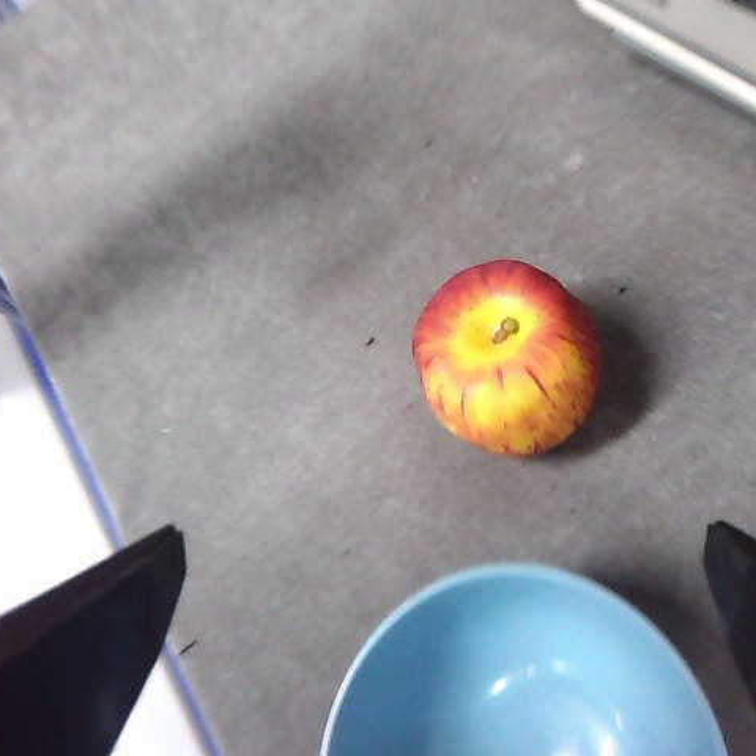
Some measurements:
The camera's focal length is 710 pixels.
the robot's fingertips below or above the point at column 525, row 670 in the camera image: above
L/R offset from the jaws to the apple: right: 0.022 meters
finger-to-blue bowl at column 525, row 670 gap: 0.163 meters
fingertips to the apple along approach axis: 0.135 meters
